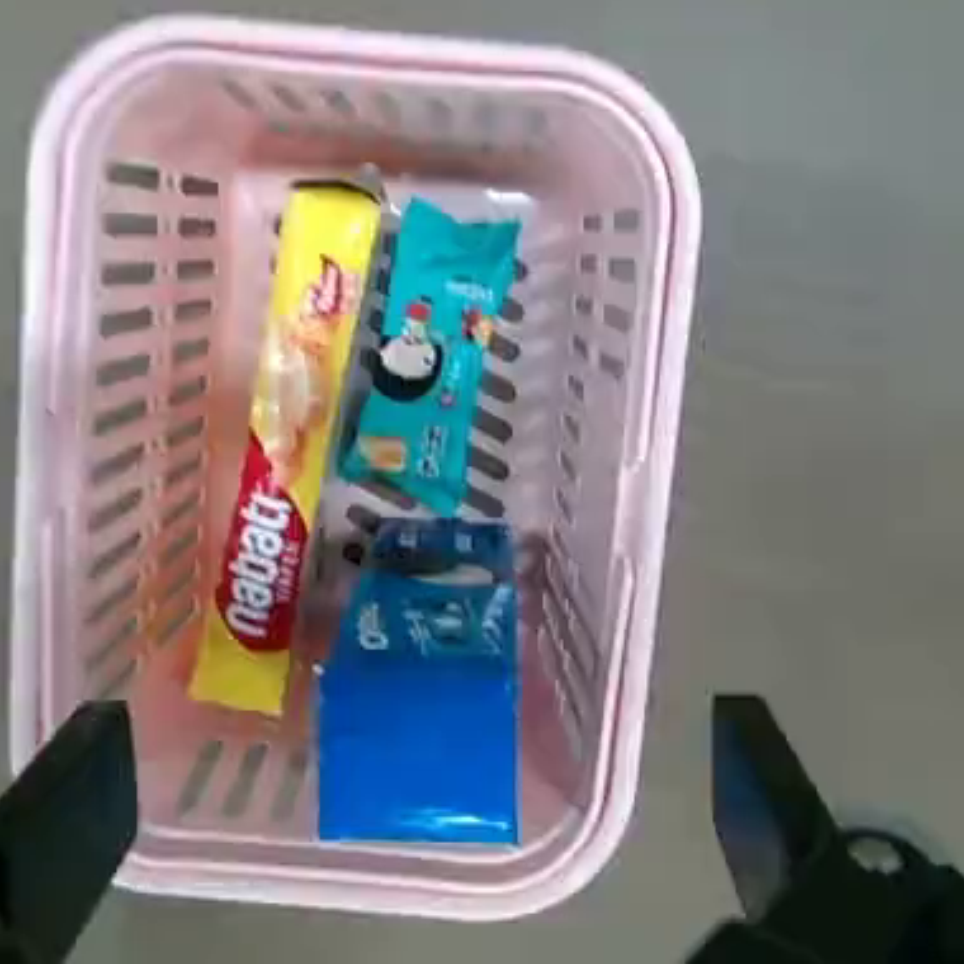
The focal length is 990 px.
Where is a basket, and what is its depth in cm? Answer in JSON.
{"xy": [79, 331], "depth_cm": 30.5}
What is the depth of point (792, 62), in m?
0.432
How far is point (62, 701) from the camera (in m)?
0.315
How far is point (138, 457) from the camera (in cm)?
36.1
